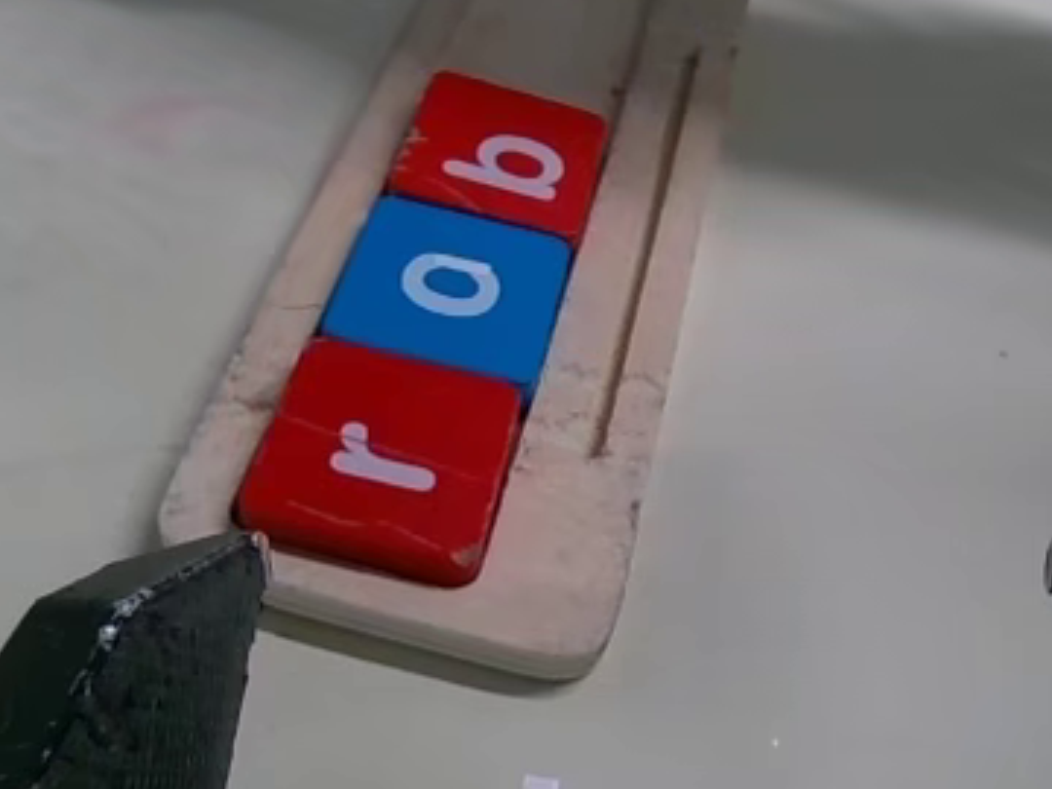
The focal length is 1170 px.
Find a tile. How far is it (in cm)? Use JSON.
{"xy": [384, 457], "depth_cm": 15.6}
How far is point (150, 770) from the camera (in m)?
0.075
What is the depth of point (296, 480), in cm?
15.1
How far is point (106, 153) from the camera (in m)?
0.194
